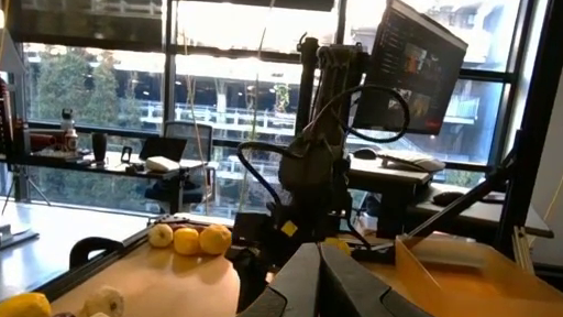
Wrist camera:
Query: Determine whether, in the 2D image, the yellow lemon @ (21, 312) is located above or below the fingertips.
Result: below
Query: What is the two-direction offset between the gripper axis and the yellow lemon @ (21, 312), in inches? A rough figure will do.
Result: left by 12, down by 8
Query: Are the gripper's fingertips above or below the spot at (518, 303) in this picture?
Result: above
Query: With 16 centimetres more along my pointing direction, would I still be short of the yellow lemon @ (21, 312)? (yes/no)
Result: yes
